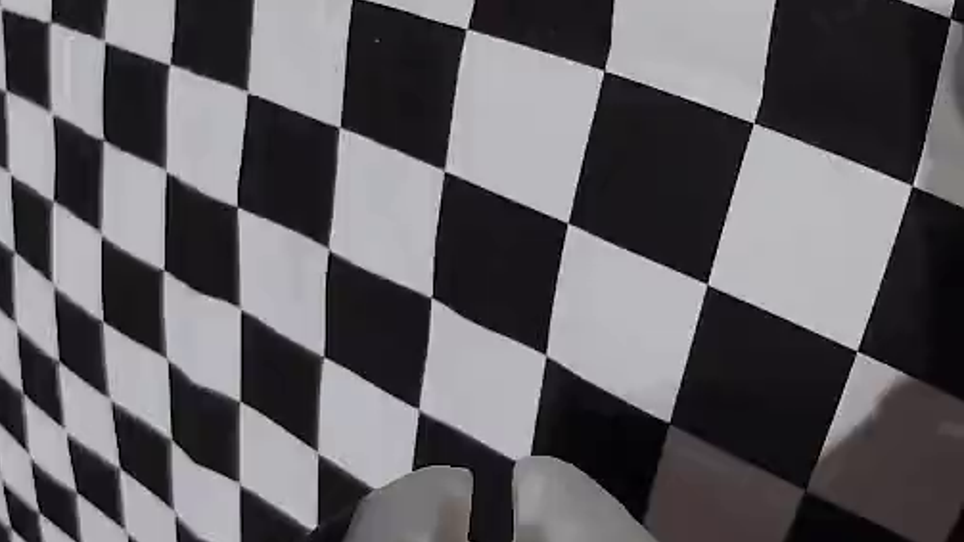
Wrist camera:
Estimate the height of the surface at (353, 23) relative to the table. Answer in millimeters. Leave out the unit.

0

